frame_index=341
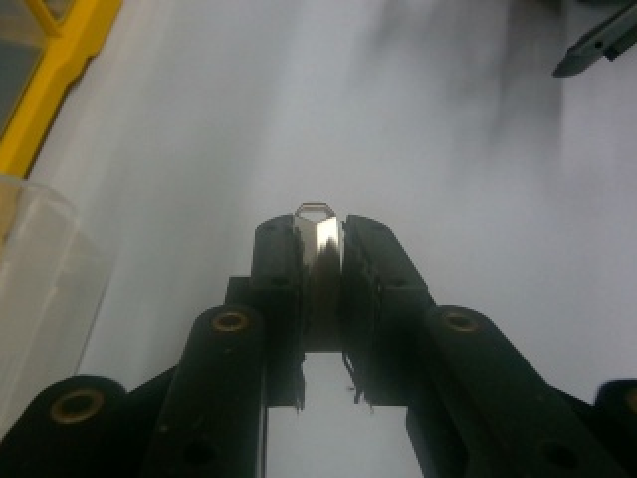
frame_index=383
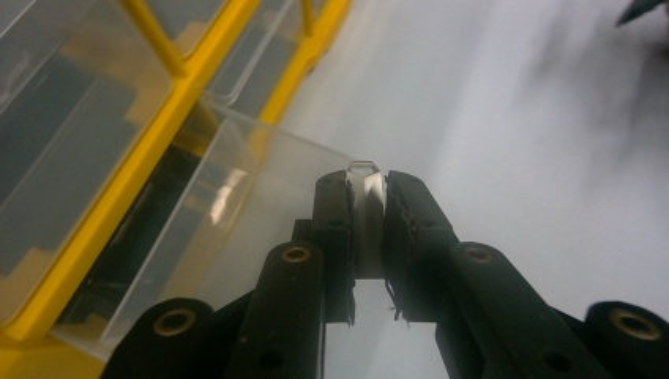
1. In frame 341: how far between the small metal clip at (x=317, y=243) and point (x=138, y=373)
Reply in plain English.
The distance is about 15.6 centimetres.
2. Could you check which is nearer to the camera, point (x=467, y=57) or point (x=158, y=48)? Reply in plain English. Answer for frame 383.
It's point (x=158, y=48).
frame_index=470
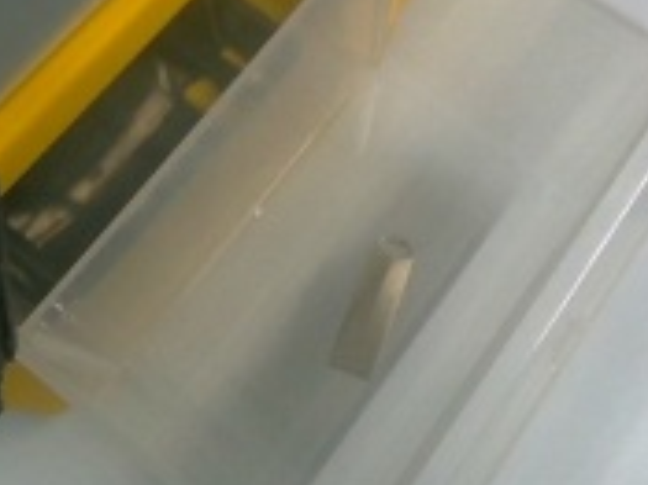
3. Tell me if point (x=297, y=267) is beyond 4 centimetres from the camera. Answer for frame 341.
Yes.
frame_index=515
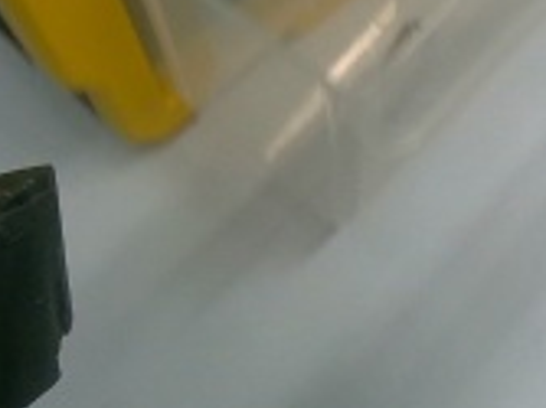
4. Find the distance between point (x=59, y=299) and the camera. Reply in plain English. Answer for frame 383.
Somewhere near 12.7 centimetres.
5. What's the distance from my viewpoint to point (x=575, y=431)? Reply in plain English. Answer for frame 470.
22.9 centimetres or so.
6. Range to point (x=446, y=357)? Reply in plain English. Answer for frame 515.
Maybe 21.2 centimetres.
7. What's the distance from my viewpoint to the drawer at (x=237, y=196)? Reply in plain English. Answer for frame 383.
Its depth is about 23.1 centimetres.
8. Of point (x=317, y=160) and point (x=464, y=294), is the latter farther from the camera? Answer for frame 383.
No.
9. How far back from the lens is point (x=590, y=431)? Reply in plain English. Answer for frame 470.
About 22.9 centimetres.
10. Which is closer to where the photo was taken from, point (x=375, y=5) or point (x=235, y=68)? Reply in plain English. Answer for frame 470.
It's point (x=375, y=5).
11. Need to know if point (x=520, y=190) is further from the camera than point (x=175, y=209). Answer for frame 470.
Yes.
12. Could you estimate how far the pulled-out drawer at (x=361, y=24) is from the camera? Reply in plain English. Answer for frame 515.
I'd say 26.6 centimetres.
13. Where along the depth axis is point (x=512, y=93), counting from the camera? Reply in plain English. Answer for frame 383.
Looks like 28.7 centimetres.
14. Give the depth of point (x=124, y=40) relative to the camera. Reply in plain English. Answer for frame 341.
It's 27.3 centimetres away.
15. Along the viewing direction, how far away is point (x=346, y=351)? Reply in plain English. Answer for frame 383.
That's 22.4 centimetres.
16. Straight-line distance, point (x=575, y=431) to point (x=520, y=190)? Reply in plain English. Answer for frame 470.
About 7.2 centimetres apart.
